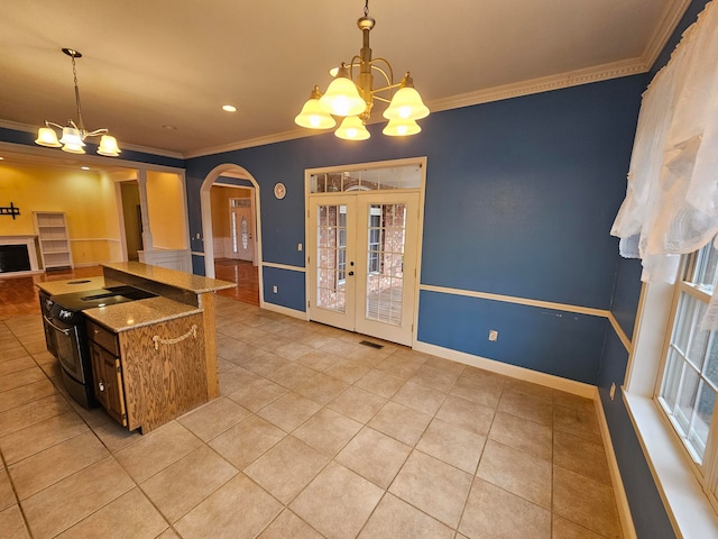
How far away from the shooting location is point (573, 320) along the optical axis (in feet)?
8.72

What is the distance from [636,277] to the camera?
1.94 meters

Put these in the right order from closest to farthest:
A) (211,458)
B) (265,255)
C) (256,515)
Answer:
1. (256,515)
2. (211,458)
3. (265,255)

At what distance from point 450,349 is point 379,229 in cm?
164

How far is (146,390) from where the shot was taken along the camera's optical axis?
6.89 feet

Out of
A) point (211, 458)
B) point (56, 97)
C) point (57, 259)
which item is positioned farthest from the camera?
point (57, 259)

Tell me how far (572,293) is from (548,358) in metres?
0.66

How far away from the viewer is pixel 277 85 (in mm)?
2781

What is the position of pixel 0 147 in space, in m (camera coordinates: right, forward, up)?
(-4.81, 3.97, 1.63)

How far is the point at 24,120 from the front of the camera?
3.90 meters

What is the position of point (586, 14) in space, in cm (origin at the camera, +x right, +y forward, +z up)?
(135, 175, 151)

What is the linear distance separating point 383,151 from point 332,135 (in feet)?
2.64

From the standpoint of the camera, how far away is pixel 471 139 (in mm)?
2938

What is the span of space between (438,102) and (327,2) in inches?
65.5

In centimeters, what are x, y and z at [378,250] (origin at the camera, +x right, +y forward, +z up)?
(25, 372, 23)

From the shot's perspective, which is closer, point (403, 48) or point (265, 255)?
point (403, 48)

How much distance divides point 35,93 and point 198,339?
3197mm

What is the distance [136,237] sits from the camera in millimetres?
8938

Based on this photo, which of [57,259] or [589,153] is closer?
[589,153]

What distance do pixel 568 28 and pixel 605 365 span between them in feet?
8.20

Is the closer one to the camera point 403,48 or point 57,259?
point 403,48

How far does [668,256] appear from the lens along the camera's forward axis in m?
1.33

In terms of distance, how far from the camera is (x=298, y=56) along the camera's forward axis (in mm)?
2277
